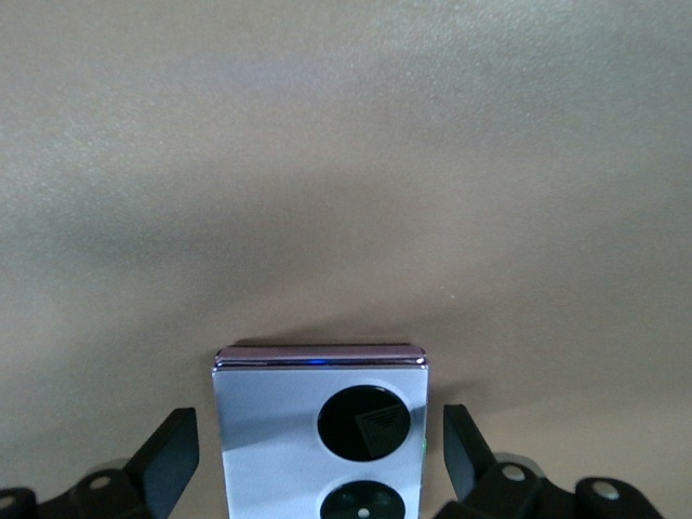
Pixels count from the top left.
> Check whether the phone at x=322, y=422 sits less than 0.48 inches away from the jaw tips. (yes/no)
no
